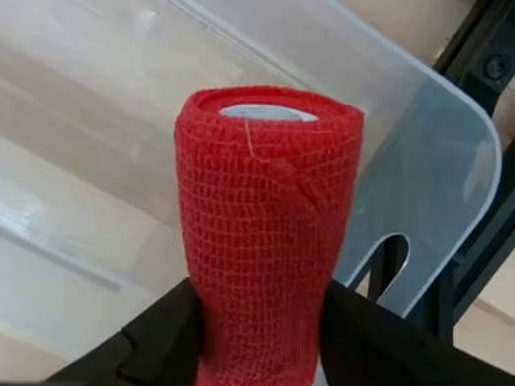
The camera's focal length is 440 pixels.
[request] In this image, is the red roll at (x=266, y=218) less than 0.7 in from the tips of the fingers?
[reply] no
